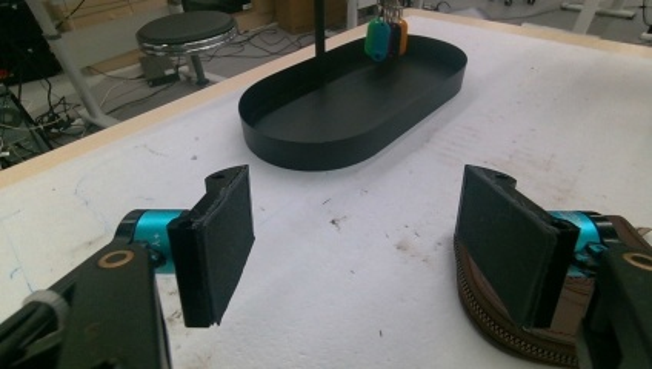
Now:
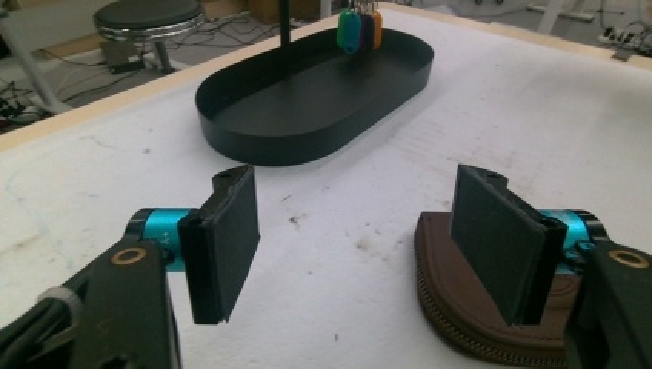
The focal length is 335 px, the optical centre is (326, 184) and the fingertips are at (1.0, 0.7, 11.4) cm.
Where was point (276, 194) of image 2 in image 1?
[316, 197]
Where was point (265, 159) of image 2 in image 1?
[303, 164]
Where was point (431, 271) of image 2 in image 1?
[473, 271]
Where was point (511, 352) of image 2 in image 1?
[558, 352]
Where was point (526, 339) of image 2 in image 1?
[573, 338]
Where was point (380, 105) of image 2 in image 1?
[414, 110]
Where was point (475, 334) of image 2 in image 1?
[521, 332]
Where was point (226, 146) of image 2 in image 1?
[267, 153]
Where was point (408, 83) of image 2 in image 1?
[441, 89]
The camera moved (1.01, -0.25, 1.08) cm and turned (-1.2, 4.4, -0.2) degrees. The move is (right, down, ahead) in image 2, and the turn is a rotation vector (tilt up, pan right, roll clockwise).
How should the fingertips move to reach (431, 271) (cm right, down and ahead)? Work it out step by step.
In image 1: (473, 271)
Lens distortion: small, but the parallax is too slight for a reliable depth
Depth ~ 17.6 cm
Right of the camera = (x - centre x) * depth / focal length = (431 - 326) * 17.6 / 335 = 5.5 cm
Down from the camera = (y - centre y) * depth / focal length = (271 - 184) * 17.6 / 335 = 4.6 cm
Offset = (right, down, depth) - fingertips = (5.5, 4.6, 17.6) - (1.0, 0.7, 11.4) = (4.5, 3.9, 6.2) cm
If I closed now, would that point be between the fingertips? no
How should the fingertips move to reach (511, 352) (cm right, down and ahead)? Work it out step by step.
In image 1: (558, 352)
Lens distortion: small
Corrected for the turn = (558, 352) rotated by (1.2, -4.4, 0.2) degrees = (519, 336)
Parallax in y = 336 - 352 = -16 px
Pixels from centre = 336 - 184 = 152 px
Depth = (focal length * move down - pixels from centre * move ahead) / parallax = (335 * (-0.25) - 152 * 1.08) / (-16) = (-83.75 - 164.16) / (-16) = -247.91 / (-16) = 15.5 cm
Right of the camera ~ 8.7 cm
Down from the camera ~ 7.9 cm
Offset = (right, down, depth) - fingertips = (8.7, 7.9, 15.5) - (1.0, 0.7, 11.4) = (7.7, 7.2, 4.1) cm
If I closed now, would that point be between the fingertips? no
